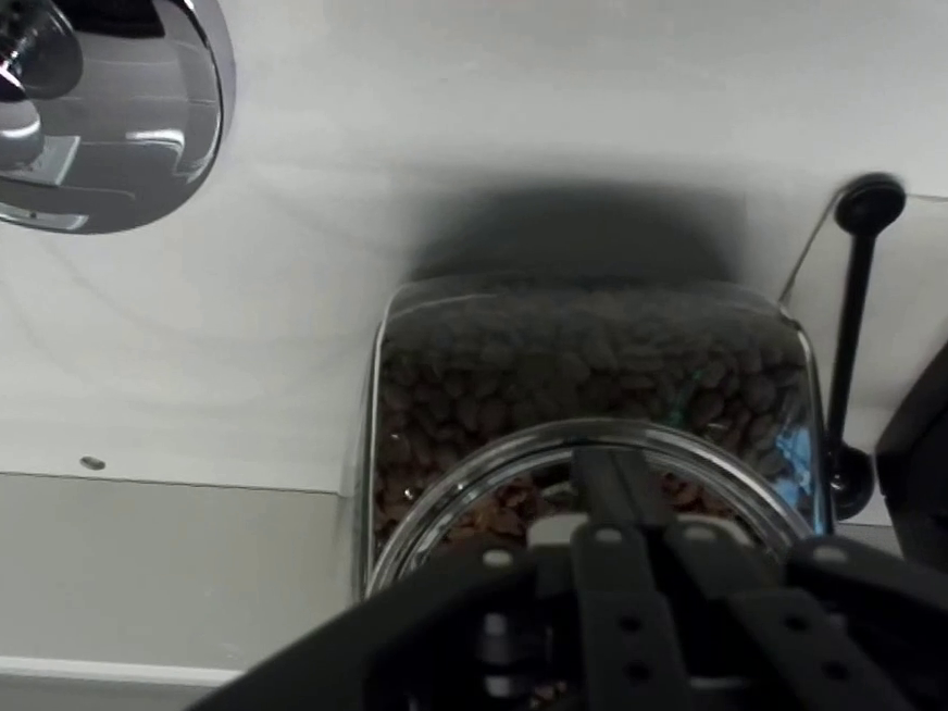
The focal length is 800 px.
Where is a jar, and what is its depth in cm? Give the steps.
Location: (531, 368)
Edge pixels: (364, 438), (816, 395)
Apparent size = √((816 - 364)² + (438 - 395)²) = 454 px
True size ≈ 12.7 cm
Distance from the camera = focal length · true size / apparent size = 800 · 12.7 / 454 = 22.4 cm
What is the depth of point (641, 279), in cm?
25.2
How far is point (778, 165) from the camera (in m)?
0.256
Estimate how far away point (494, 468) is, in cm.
18.6
